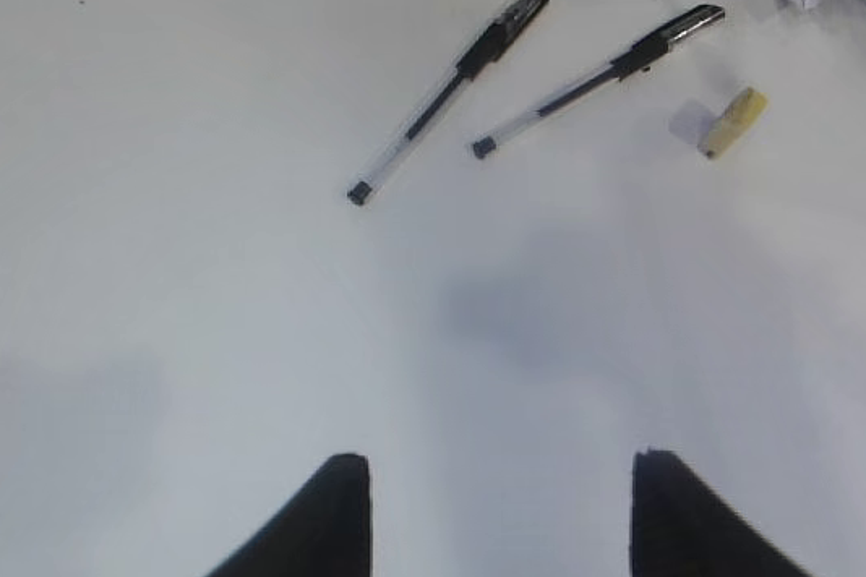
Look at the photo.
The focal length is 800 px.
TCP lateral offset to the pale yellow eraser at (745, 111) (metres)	right: 0.112
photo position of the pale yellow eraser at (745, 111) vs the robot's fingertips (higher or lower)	higher
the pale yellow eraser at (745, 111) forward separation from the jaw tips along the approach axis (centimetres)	26.9
